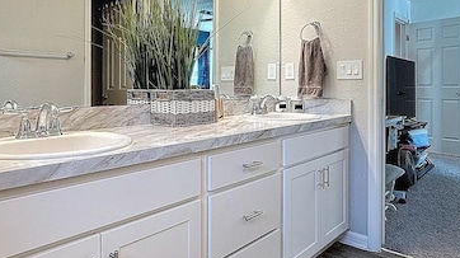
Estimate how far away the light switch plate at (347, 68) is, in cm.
220.3
